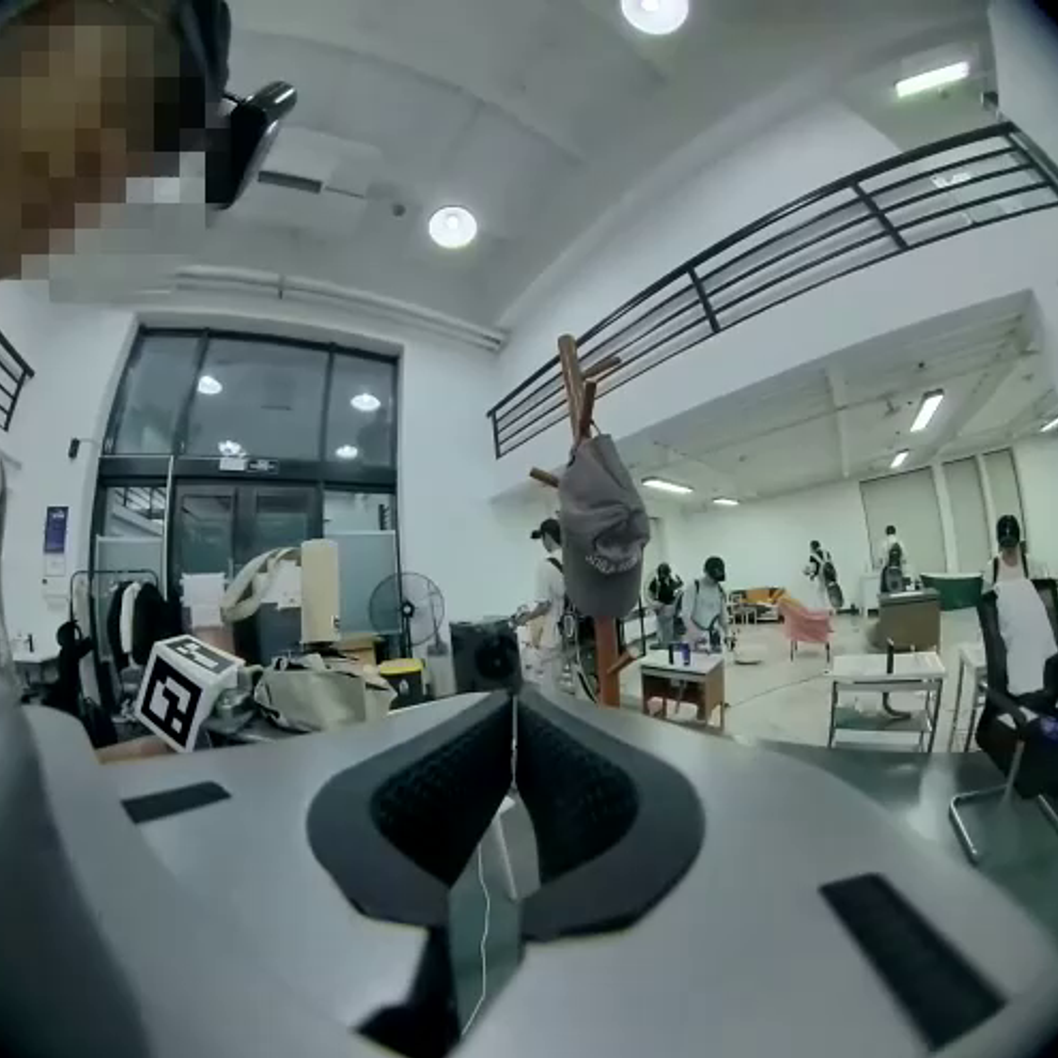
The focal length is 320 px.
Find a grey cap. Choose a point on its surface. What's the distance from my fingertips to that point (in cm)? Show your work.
Where the fingertips would meet: pixel (501, 691), depth ≈ 10.7 cm
Grey cap: pixel (605, 522), depth ≈ 38.0 cm
Ahead = object depth - fingertip depth = 38.0 - 10.7 = 27.3 cm
Right of the fingertips ≈ 10.8 cm
Down from the fingertips ≈ -7.4 cm
Total distance = sqrt(ahead^2 + right^2 + down^2) = sqrt(27.3^2 + 10.8^2 + (-7.4)^2) = 30.3 cm
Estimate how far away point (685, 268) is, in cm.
197.6
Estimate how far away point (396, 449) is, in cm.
389.1
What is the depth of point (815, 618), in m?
3.367
